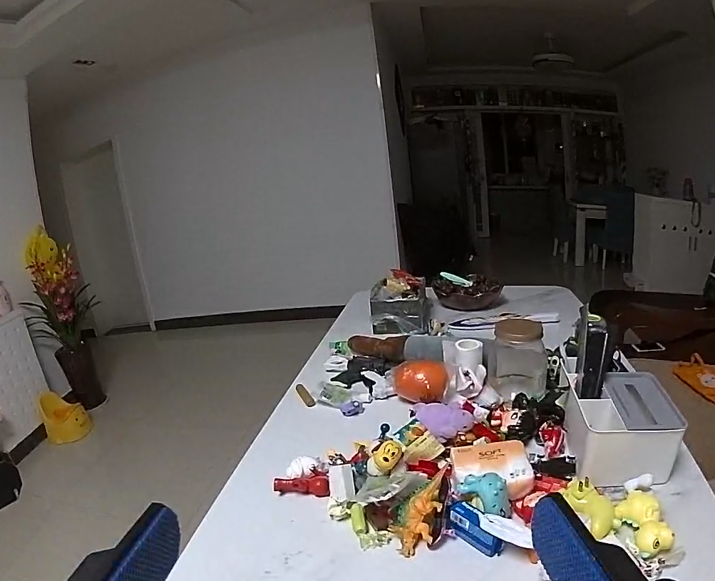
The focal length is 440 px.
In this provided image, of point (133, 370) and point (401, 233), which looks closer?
point (133, 370)

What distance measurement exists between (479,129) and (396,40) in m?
2.434

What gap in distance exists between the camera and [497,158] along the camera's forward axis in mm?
6363

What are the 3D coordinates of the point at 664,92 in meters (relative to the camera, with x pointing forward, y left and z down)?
(3.882, -3.527, -2.589)

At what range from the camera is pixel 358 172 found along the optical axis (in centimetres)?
329.0

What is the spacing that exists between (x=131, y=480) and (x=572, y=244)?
205.48 inches

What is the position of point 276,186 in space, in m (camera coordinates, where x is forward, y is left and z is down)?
(3.409, 0.637, -0.848)

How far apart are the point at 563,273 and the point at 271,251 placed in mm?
3094

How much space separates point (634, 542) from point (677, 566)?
0.245 feet

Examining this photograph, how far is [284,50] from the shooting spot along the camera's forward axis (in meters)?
3.084

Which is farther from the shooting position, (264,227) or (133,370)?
(264,227)

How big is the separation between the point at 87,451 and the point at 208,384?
3.036 ft

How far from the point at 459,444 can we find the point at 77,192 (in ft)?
14.568

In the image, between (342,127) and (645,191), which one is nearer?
(342,127)

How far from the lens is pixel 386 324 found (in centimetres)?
117.2

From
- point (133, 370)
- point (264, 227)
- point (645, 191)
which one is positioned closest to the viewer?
point (133, 370)

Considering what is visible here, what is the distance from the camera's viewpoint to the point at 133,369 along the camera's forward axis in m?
3.120

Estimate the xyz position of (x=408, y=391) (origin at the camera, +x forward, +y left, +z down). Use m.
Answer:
(0.800, -0.095, 0.186)

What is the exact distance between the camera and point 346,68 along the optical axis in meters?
3.070

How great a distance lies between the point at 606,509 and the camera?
43.5 cm

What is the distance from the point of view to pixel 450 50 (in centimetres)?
487.8

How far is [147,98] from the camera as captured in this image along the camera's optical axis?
331.7 cm

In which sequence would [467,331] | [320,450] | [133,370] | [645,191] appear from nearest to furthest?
[320,450] → [467,331] → [133,370] → [645,191]
